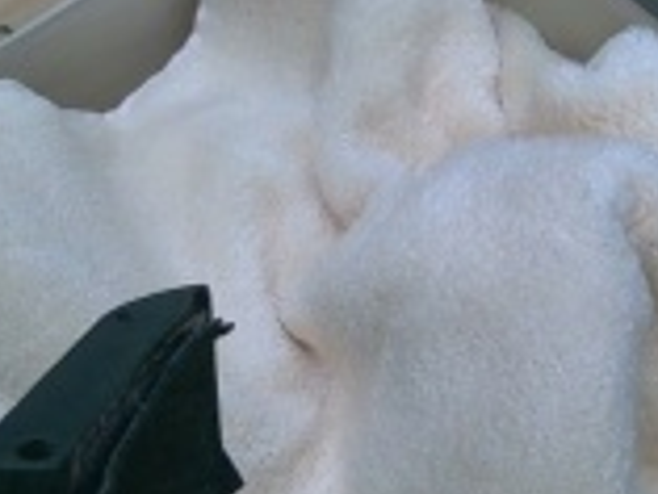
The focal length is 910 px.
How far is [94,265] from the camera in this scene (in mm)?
195

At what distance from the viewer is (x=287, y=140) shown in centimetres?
24.5

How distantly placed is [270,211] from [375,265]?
56 millimetres

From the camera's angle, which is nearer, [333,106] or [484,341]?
[484,341]

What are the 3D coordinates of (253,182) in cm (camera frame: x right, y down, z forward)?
(-1.9, -1.6, 23.6)

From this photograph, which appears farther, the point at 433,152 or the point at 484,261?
the point at 433,152

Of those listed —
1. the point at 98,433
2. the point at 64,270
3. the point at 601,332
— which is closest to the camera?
the point at 98,433

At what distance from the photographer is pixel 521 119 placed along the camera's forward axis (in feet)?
0.738

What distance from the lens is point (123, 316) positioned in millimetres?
96

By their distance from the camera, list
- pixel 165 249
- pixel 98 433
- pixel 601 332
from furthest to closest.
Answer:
pixel 165 249
pixel 601 332
pixel 98 433

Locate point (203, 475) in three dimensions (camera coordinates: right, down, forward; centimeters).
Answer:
(-1.3, 2.4, 9.5)

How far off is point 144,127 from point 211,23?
42 millimetres

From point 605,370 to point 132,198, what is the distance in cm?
13.2

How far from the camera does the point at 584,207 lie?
0.545 feet

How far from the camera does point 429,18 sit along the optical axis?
0.236 metres

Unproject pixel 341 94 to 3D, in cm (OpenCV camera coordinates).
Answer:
(0.4, -3.8, 23.2)

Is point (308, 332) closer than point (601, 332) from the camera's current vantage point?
No

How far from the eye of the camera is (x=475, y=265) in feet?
0.547

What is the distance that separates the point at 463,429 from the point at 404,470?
0.046 feet

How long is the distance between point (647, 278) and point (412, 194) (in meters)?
0.051

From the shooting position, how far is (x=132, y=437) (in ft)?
0.256

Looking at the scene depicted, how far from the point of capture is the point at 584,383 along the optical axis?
0.498ft

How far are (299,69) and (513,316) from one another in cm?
12.6
